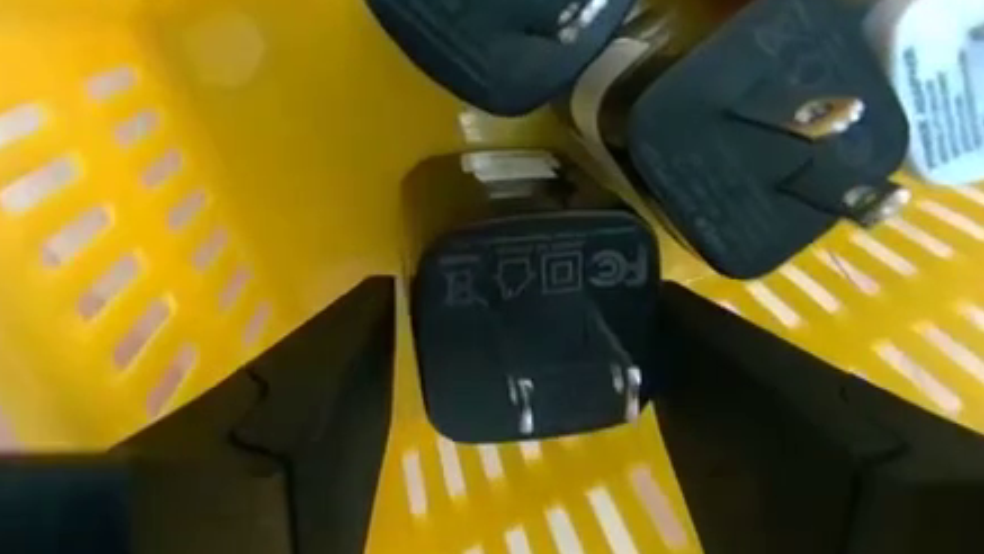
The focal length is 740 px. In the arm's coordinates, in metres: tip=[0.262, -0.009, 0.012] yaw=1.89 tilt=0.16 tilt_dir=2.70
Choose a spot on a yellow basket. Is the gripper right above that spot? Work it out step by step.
Yellow basket: at (70, 68)
Going straight down, the gripper lands at: (524, 308)
Offset right in the picture ≈ -0.061 m
Offset up in the picture ≈ 0.035 m
Picture right, in the arm's axes = (cos(yaw), sin(yaw)) = (cos(1.89), sin(1.89)) = (-0.314, 0.949)
Picture up, in the arm's axes = (-sin(yaw), cos(yaw)) = (-0.949, -0.314)
Move = offset right × picture right + offset up × picture up = -0.061 × (-0.314, 0.949) + 0.035 × (-0.949, -0.314) = (-0.014, -0.069) m
New position = tip + move = (0.262, -0.009) + (-0.014, -0.069) = (0.248, -0.078) m
Distance to move = √((-0.014)² + (-0.069)²) = 0.070 m
Lined up (within 0.02 m)? 0.070 ≥ 0.02, so no
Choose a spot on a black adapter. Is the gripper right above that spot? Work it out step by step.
Black adapter: at (525, 336)
Going straight down, the gripper lands at: (524, 308)
Offset right in the picture ≈ -0.005 m
Offset up in the picture ≈ 0.005 m (measured in the arm's xy plane; from this camera angle, the point appears below the landing spot)
Picture right, in the arm's axes = (cos(yaw), sin(yaw)) = (cos(1.89), sin(1.89)) = (-0.314, 0.949)
Picture up, in the arm's axes = (-sin(yaw), cos(yaw)) = (-0.949, -0.314)
Move = offset right × picture right + offset up × picture up = -0.005 × (-0.314, 0.949) + 0.005 × (-0.949, -0.314) = (-0.003, -0.006) m
New position = tip + move = (0.262, -0.009) + (-0.003, -0.006) = (0.259, -0.015) m
Distance to move = √((-0.003)² + (-0.006)²) = 0.007 m
Lined up (within 0.02 m)? 0.007 < 0.02, so yes
